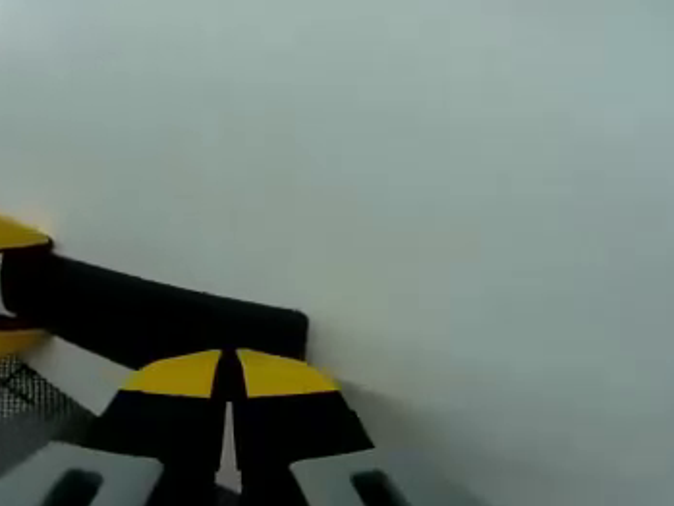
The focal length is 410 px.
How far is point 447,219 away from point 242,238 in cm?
5.7

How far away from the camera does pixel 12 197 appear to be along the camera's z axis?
132 millimetres

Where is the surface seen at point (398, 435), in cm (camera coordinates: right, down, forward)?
(2.1, 5.4, 11.2)

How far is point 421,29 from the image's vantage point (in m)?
0.102

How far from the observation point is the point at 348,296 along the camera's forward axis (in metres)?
0.110

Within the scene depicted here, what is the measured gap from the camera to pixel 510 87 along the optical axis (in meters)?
0.100

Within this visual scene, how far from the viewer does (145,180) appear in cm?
11.8

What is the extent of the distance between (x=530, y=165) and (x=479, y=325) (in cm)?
4.4

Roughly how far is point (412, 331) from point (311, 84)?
0.074 meters

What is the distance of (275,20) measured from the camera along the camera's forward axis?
108mm

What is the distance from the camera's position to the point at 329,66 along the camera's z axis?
0.107m

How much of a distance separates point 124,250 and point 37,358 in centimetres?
6.6

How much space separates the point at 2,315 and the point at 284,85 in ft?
0.429

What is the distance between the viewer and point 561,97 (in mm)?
98

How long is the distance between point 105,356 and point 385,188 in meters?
0.104

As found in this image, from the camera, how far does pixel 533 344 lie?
10.4 centimetres

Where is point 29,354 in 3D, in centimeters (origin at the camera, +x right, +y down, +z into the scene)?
(-11.8, 4.8, 12.8)

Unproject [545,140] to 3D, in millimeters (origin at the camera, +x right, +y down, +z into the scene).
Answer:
(59, -27, 100)
